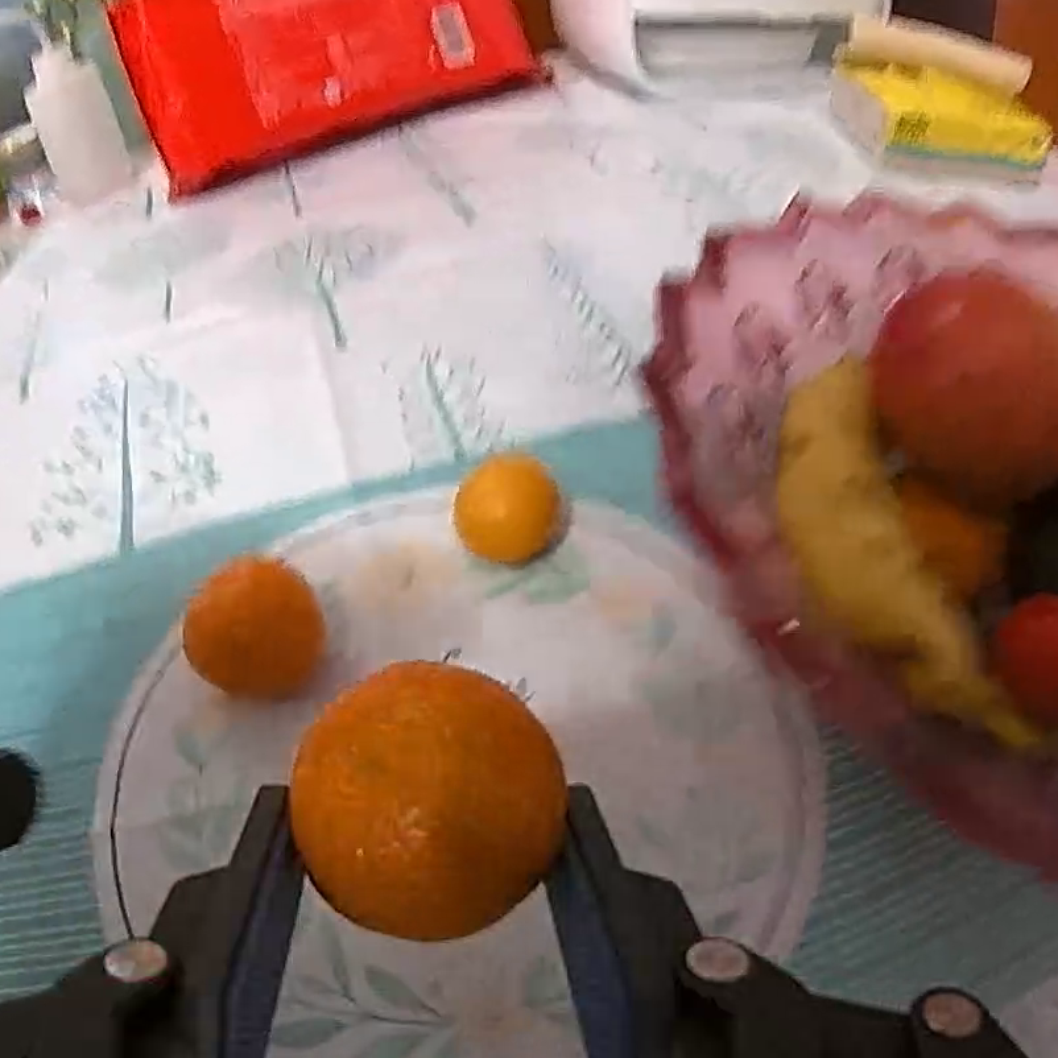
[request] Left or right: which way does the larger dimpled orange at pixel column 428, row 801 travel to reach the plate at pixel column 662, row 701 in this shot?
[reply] Right.
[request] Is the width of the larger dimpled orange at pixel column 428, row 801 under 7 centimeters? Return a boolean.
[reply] True
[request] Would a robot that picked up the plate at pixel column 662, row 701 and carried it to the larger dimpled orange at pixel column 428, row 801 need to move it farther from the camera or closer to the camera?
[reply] Closer.
